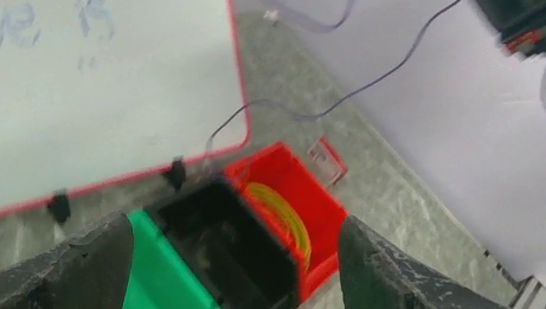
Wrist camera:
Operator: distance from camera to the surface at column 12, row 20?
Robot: 19.9 in
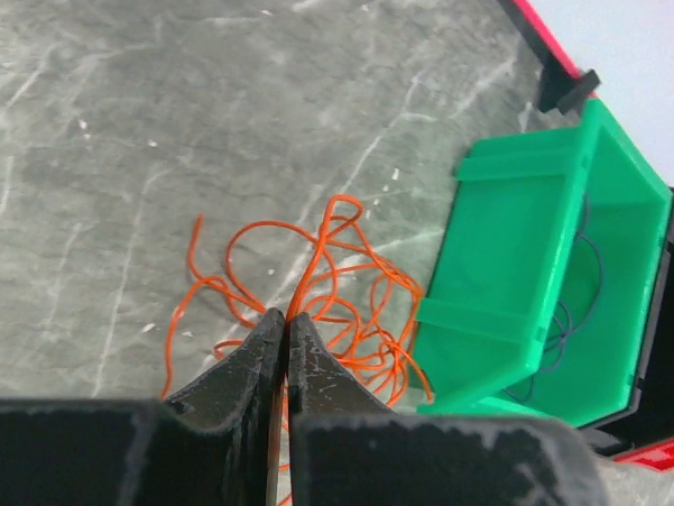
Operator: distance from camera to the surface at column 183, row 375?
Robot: 8.1 in
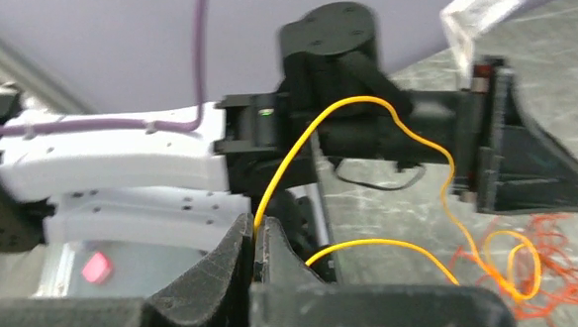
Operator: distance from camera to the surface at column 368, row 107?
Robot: 12.3 in
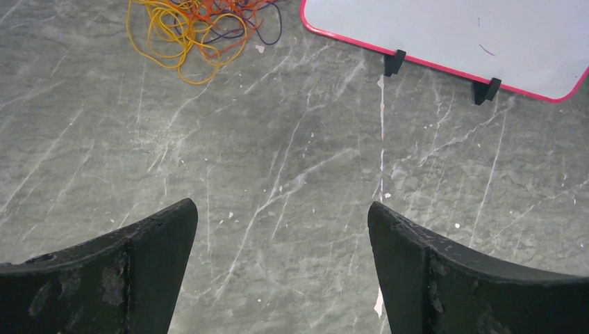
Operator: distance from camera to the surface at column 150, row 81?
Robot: 14.2 in
